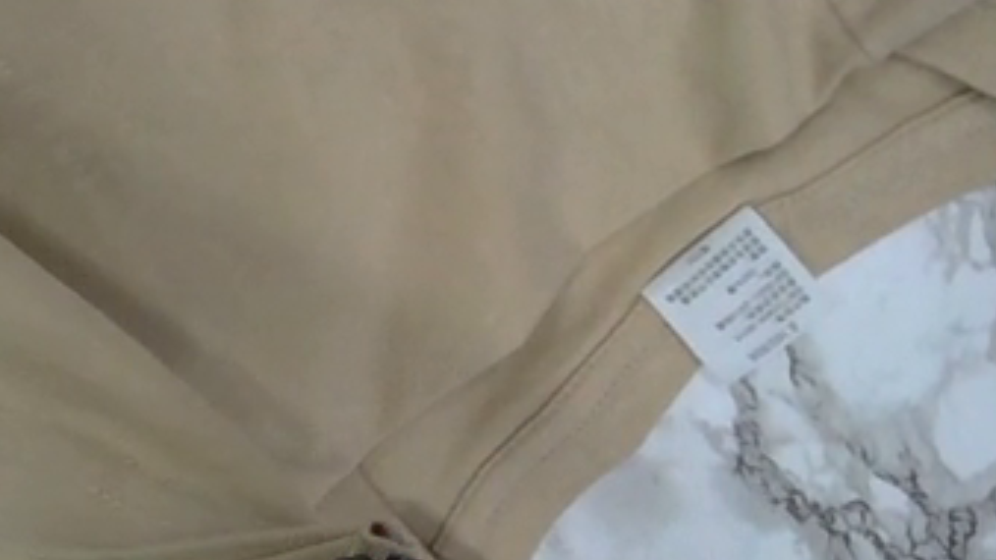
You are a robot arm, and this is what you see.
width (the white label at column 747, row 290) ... 3.1 centimetres
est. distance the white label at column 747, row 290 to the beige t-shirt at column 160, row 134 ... 13.0 centimetres
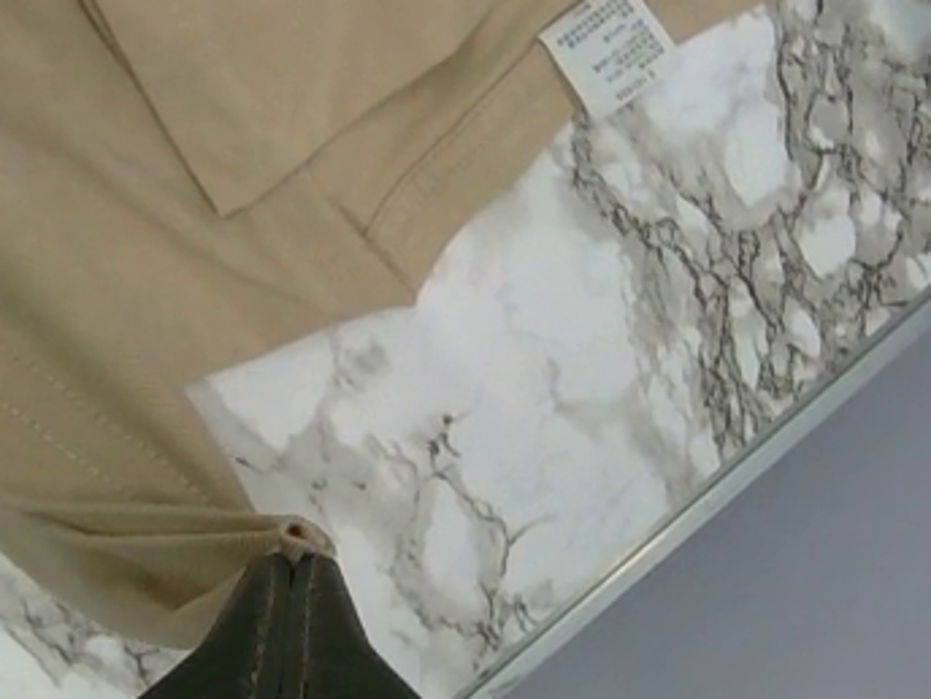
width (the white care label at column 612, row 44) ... 3.1 centimetres
